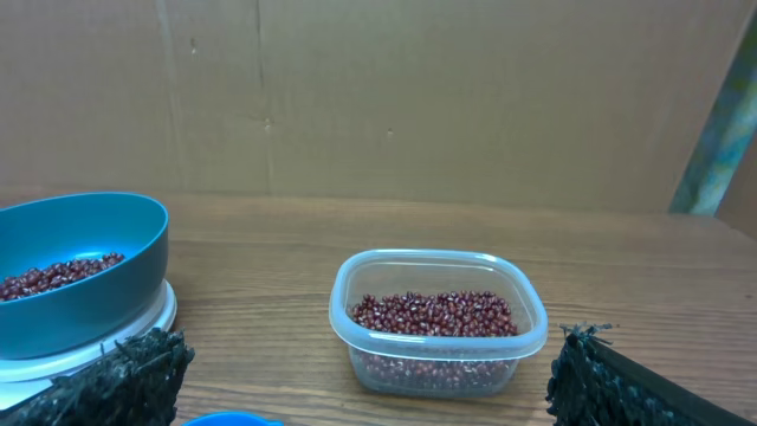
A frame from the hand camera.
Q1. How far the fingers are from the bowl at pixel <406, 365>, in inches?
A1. around 7.3 inches

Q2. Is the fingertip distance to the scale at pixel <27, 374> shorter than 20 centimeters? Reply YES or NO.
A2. NO

